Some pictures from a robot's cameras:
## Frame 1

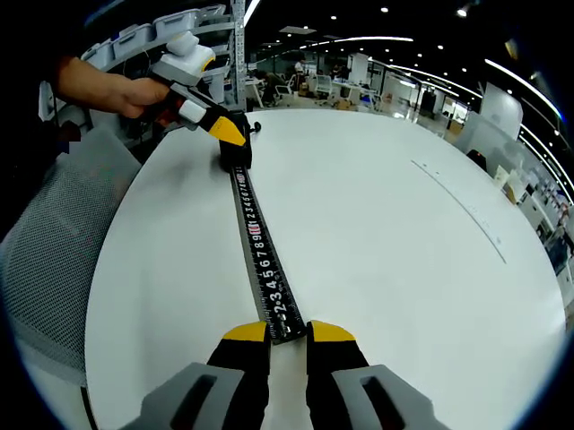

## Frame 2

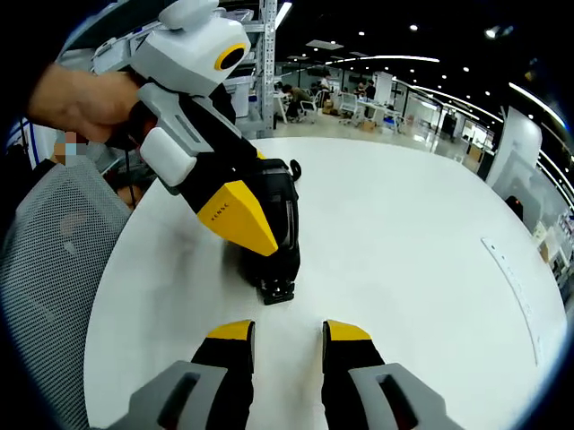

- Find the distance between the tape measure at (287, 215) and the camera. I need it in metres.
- About 0.129 m
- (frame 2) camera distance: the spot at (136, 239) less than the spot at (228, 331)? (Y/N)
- N
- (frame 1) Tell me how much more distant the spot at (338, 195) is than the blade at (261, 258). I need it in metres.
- About 0.082 m
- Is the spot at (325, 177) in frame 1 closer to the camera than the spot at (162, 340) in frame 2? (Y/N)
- N
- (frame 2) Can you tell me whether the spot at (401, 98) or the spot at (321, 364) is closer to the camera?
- The spot at (321, 364)
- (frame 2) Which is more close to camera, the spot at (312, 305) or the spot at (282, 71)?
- The spot at (312, 305)
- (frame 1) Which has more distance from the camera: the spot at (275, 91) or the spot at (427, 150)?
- The spot at (275, 91)
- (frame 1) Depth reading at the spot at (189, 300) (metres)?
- About 0.131 m
